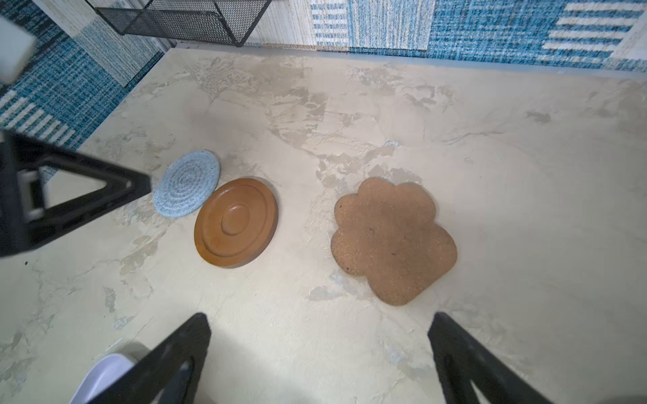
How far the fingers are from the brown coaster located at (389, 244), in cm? About 15 centimetres.
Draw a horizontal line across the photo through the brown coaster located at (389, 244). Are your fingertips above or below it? Below.
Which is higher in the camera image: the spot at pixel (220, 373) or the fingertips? The fingertips.
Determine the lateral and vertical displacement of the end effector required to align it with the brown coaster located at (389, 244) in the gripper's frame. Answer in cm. Right: 7 centimetres; down: 6 centimetres.
